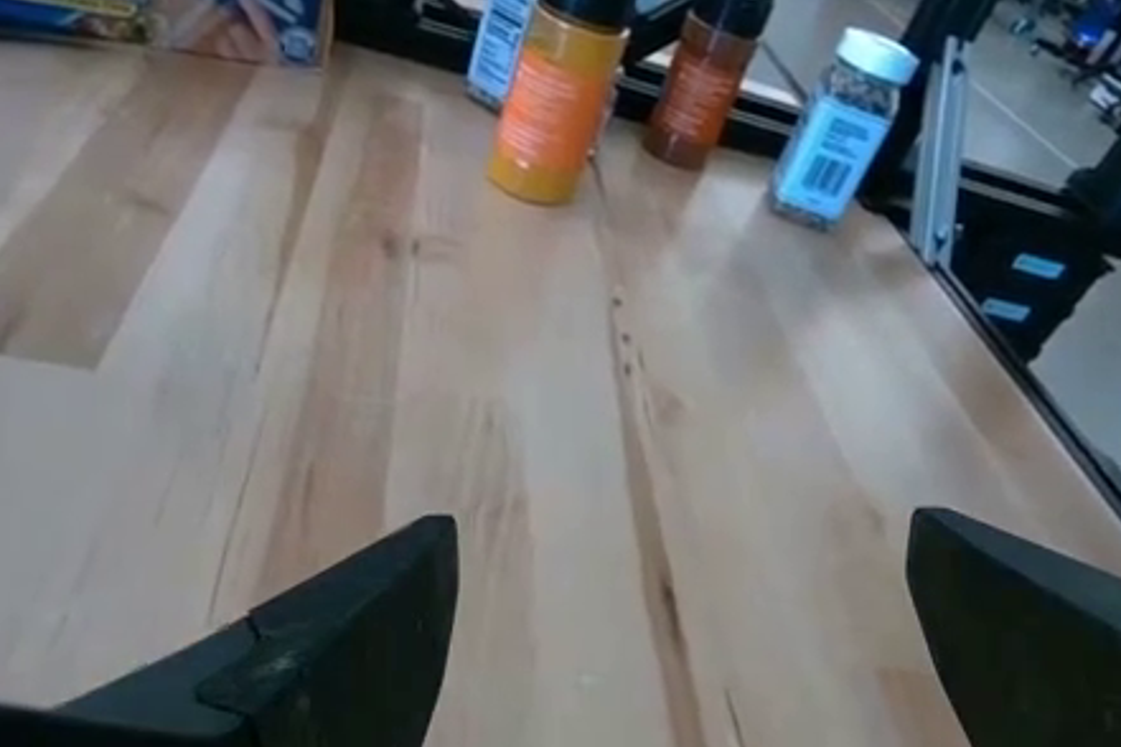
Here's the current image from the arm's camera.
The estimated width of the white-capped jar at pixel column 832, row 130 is 4.5 cm.
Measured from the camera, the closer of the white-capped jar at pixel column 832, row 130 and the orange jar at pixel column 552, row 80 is the orange jar.
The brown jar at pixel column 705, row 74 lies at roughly 48.0 cm from the camera.
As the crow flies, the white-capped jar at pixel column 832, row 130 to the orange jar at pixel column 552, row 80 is 17.7 cm.
